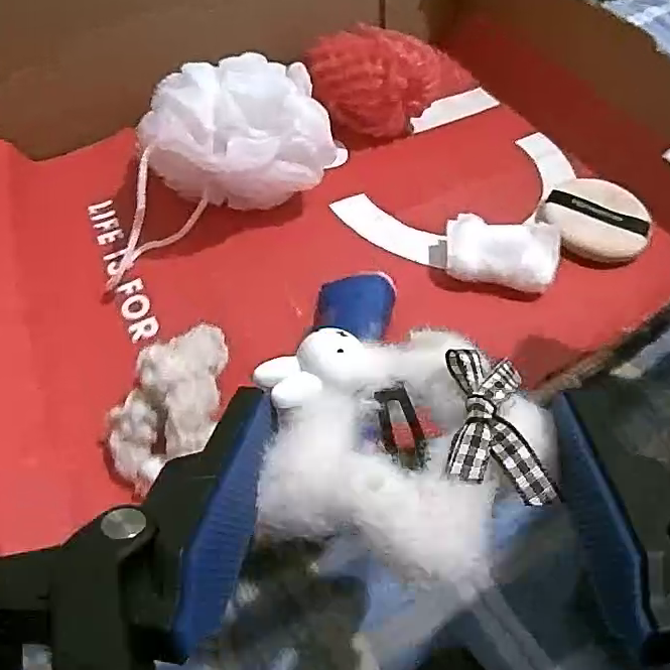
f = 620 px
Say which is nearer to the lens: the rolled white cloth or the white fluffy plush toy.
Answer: the white fluffy plush toy
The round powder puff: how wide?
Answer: approx. 5.7 cm
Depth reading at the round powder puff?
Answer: approx. 29.2 cm
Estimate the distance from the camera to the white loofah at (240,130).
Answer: approx. 25.0 cm
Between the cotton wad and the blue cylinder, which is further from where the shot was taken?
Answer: the blue cylinder
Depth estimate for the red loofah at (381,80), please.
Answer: approx. 31.3 cm
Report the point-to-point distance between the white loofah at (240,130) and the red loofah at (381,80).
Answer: approx. 9.2 cm
